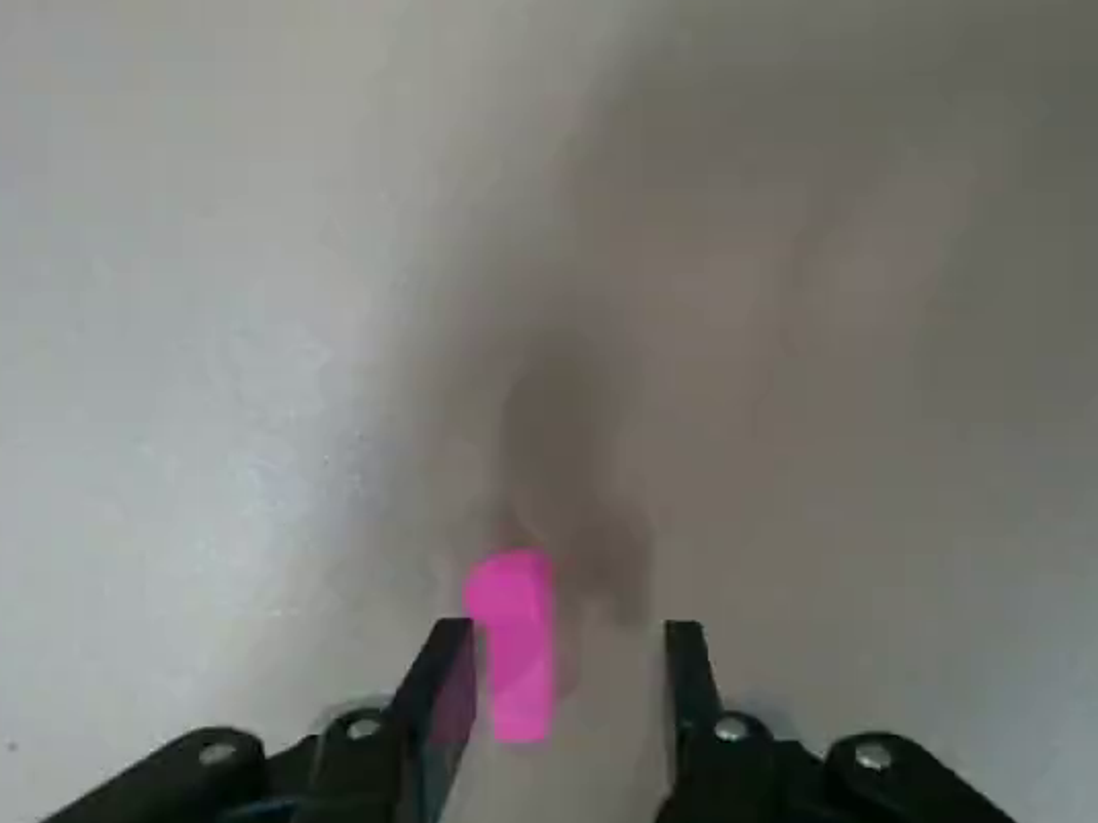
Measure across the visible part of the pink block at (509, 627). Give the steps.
Real span ≈ 3.8 cm
Opposite edges: (507, 553), (513, 741)
Span in pixels = √((513 − 507)² + (741 − 553)²) = 188 px
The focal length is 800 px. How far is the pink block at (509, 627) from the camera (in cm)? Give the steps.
Depth = focal length × real span / span in pixels = 800 × 3.8 / 188 = 16.2 cm
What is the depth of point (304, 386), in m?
0.16
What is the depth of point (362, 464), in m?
0.17
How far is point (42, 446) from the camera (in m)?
0.17
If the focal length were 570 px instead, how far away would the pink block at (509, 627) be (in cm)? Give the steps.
Depth = focal length × real span / span in pixels = 570 × 3.8 / 188 = 11.5 cm
